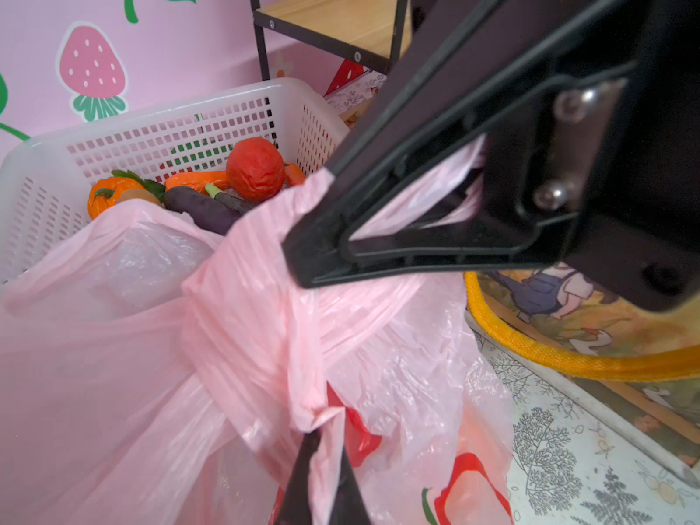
[INFO] camera depth of point (251,162): 13.6 in
[INFO] point (375,256) camera depth: 3.0 in
[INFO] point (566,494) ↔ point (112,135) distance: 22.1 in
